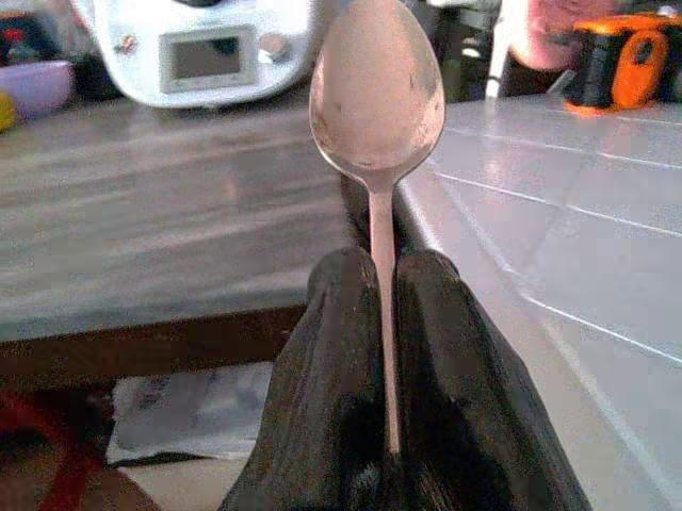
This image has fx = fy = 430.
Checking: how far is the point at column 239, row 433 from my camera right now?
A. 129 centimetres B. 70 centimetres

B.

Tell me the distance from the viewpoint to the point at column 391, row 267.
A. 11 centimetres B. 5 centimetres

A.

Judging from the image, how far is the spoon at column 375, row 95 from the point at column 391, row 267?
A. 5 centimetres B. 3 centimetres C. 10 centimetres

A.

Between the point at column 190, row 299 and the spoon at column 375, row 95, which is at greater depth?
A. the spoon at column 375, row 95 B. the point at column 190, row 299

B.

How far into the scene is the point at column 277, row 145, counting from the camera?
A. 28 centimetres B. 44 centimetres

B.

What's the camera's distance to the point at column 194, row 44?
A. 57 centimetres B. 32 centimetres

A.

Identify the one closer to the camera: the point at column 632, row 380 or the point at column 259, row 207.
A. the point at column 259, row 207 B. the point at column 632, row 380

B.

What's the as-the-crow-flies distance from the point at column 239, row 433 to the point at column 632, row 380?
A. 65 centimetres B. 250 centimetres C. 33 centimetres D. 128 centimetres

A.

